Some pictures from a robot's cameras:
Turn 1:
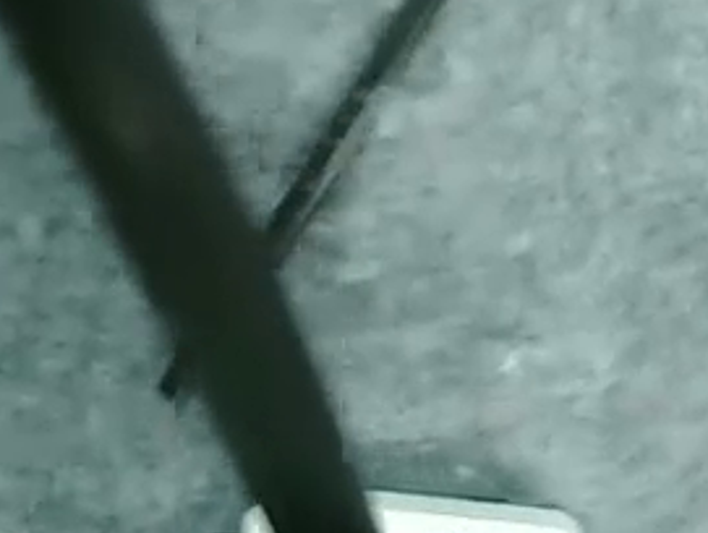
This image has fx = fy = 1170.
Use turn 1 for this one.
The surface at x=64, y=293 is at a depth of 0.19 m.
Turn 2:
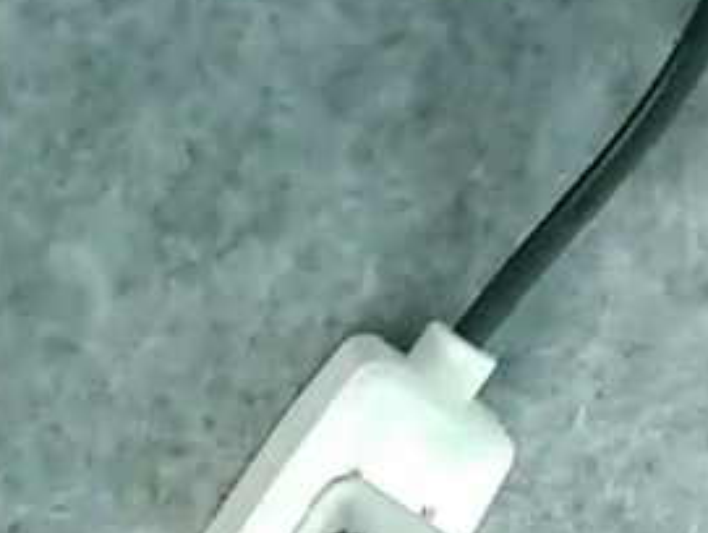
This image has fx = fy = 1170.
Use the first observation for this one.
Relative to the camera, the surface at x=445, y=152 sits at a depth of 0.18 m.
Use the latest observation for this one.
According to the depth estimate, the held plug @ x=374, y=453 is 0.16 m from the camera.
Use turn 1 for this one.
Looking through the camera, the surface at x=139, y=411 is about 0.19 m away.
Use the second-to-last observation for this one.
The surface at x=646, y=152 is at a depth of 0.17 m.
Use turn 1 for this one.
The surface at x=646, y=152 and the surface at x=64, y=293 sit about 0.09 m from each other.
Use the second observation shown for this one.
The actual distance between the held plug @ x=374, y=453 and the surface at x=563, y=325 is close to 0.04 m.
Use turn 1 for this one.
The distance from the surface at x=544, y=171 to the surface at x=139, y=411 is 0.07 m.
